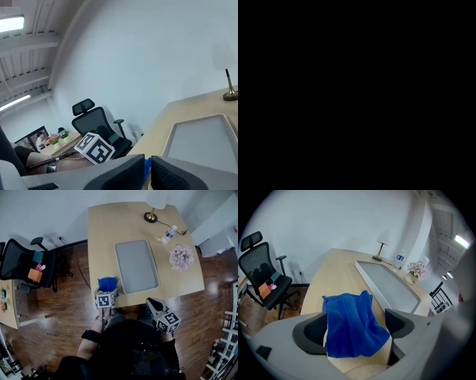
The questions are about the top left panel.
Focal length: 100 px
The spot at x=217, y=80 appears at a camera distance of 597 millimetres.
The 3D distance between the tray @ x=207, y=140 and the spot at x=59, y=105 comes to 4427 millimetres.
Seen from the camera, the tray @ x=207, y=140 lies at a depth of 240 millimetres.
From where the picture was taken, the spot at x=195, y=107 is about 563 millimetres away.
